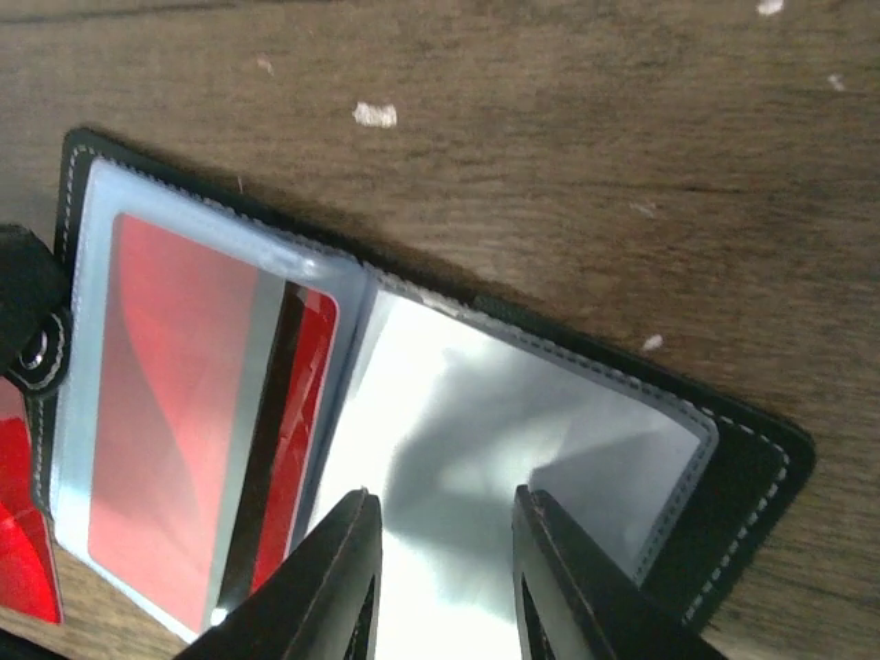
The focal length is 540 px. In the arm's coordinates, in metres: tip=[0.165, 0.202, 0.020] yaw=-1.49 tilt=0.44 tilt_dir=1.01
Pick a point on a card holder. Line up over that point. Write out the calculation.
Card holder: at (457, 398)
Spot straight below the gripper: (456, 509)
Gap right in the picture ≈ 0.000 m
Gap up in the picture ≈ 0.022 m
Picture right, in the arm's axes = (cos(yaw), sin(yaw)) = (cos(-1.49), sin(-1.49)) = (0.081, -0.997)
Picture up, in the arm's axes = (-sin(yaw), cos(yaw)) = (0.997, 0.081)
Move = gap right · picture right + gap up · picture up = 0.000 · (0.081, -0.997) + 0.022 · (0.997, 0.081) = (0.022, 0.002) m
Target = tip + move = (0.165, 0.202) + (0.022, 0.002) = (0.187, 0.204) m
Length of the move = √(0.022² + 0.002²) = 0.022 m
Lined up already (within 0.02 m)? 0.022 ≥ 0.02, so no
